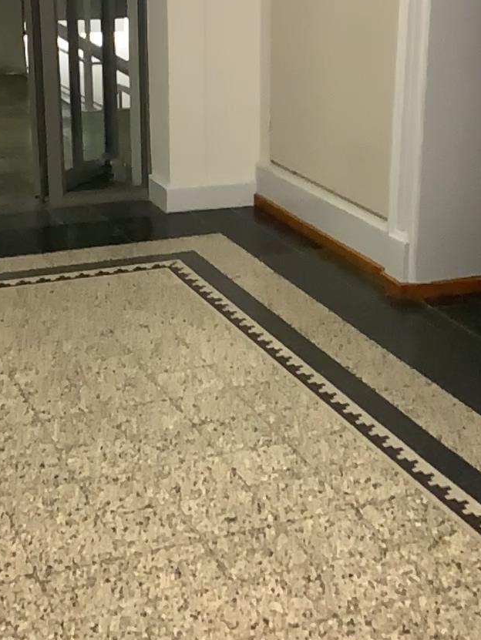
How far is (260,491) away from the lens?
3167mm

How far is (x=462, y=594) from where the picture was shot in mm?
2709

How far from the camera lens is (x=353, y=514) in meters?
3.05

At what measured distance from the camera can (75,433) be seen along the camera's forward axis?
137 inches

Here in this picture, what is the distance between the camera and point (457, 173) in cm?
446

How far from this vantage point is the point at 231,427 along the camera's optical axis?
352cm

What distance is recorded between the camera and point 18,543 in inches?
114

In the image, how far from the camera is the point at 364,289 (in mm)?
4579

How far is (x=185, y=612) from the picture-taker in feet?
8.67

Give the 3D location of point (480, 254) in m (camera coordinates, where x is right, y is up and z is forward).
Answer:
(0.91, 0.25, 4.64)
